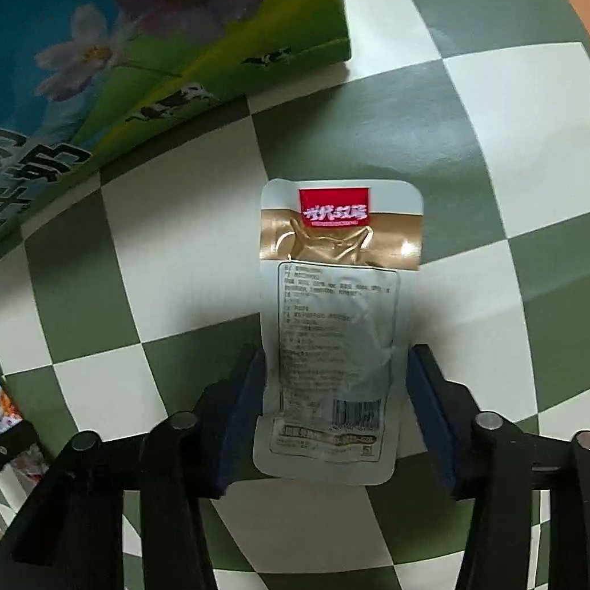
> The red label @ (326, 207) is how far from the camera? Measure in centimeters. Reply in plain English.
The red label @ (326, 207) has a depth from the camera of 11.5 centimeters.
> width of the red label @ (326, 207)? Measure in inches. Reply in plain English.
The red label @ (326, 207) has a width of 0.5 inches.
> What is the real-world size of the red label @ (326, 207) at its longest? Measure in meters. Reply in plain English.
Based on the photo, the length of the red label @ (326, 207) is estimated at 0.022 meters.
